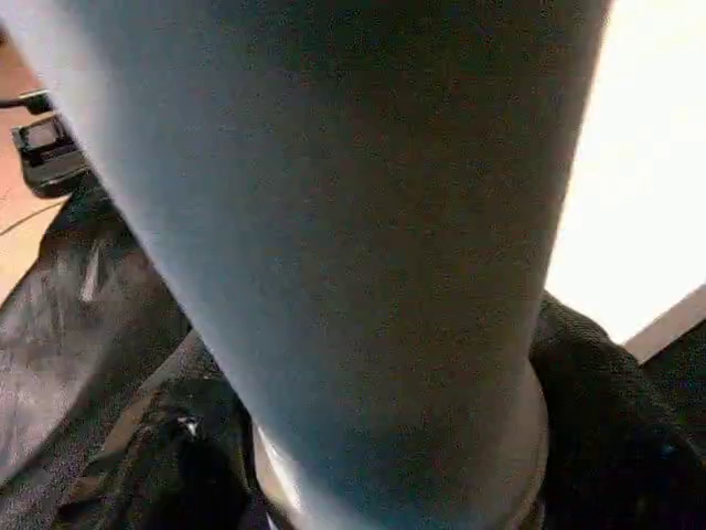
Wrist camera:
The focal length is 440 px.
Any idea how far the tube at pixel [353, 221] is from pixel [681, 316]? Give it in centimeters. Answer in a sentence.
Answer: The tube at pixel [353, 221] and pixel [681, 316] sit about 15.7 cm from each other.
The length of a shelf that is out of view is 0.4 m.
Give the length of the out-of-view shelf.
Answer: The shelf is 0.4 m long.
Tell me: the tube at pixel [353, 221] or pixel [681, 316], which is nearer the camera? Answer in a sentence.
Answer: For the tube at pixel [353, 221] versus pixel [681, 316], closer to the camera is the tube at pixel [353, 221].
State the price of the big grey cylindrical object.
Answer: Can't tell from the photo.
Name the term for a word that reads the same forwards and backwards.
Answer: A word that reads the same in both directions is called a palindrome.
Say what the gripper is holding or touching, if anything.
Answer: I can't tell whether the gripper is holding or touching anything, because no fingers or jaws are clearly visible.
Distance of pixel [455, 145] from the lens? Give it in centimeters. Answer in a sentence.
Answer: The distance from the camera to pixel [455, 145] is 3.8 cm.
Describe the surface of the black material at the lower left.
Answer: Wrinkled and slightly shiny
